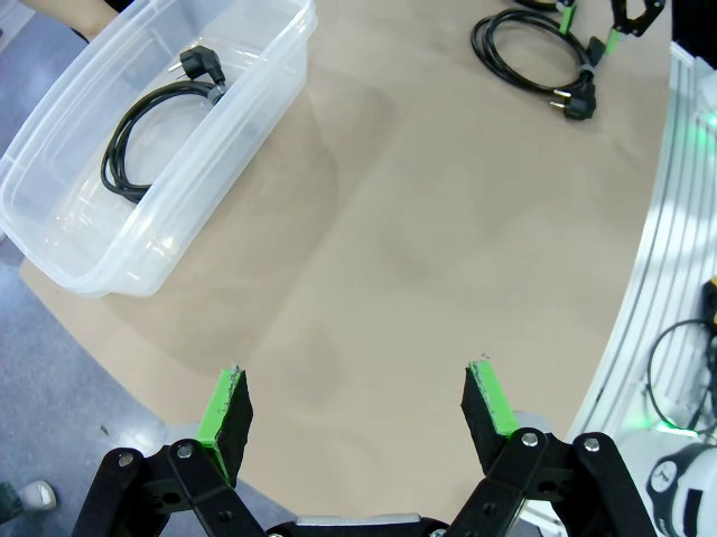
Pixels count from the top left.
the surface at (504,309) ↔ the stored coil at (140,139) distance = 16.4 inches
viewer distance to the surface at (504,309) = 13.7 inches
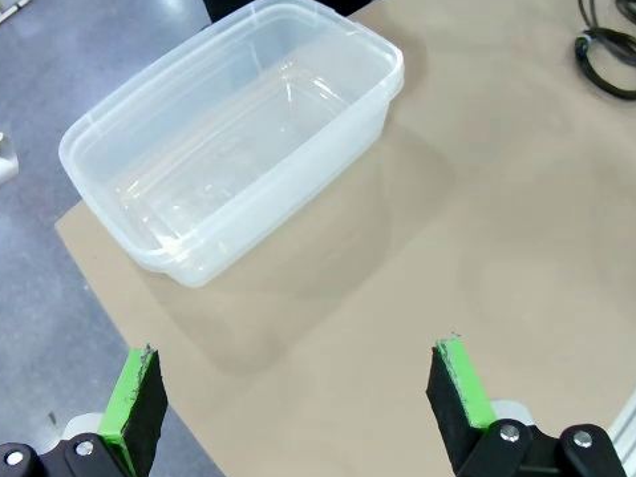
the surface at (21,265) ↔ the surface at (494,370) distance = 65.8 inches
viewer distance to the surface at (393,389) = 16.8 inches
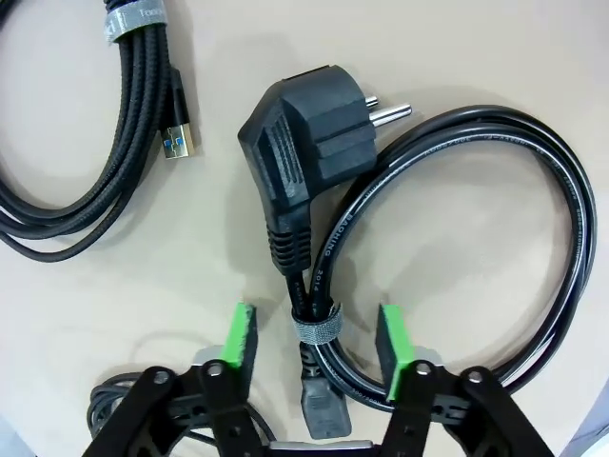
the surface at (287,217) ↔ the surface at (433,300) distance = 3.3 inches
viewer distance to the surface at (461,307) = 5.8 inches
